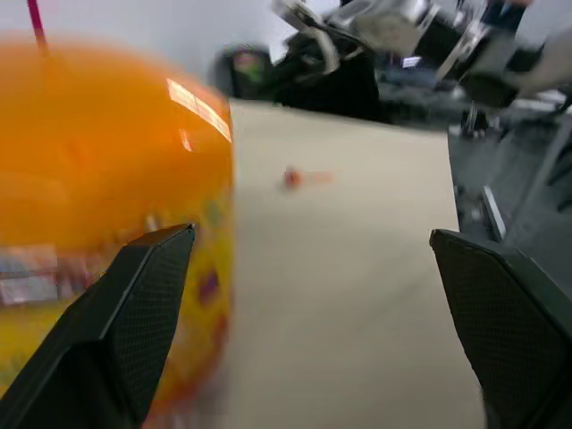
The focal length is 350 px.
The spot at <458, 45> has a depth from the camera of 36.5 cm.
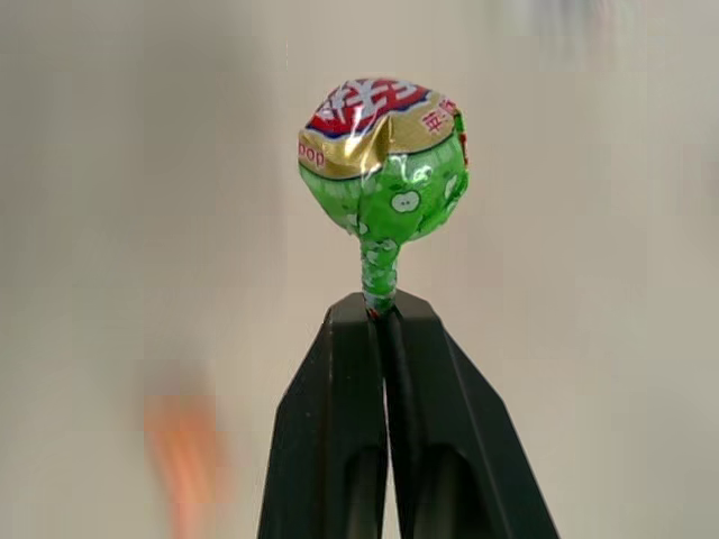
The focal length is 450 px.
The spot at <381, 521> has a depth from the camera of 6.4 cm.
